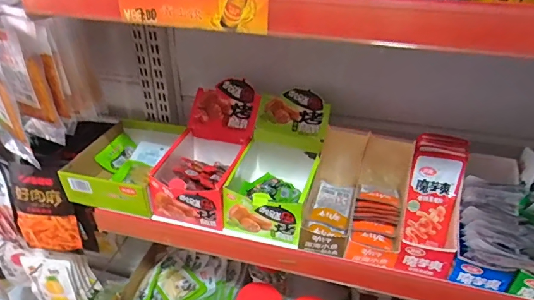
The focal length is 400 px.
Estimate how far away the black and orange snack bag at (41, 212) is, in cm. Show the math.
Edges: (31, 166), (51, 251)
Real size ≈ 17.2 cm
Size in the image = √((51 - 31)² + (251 - 166)²) = 87 px
Distance from the camera = focal length × real size / size in the image = 400 × 17.2 / 87 = 79.1 cm
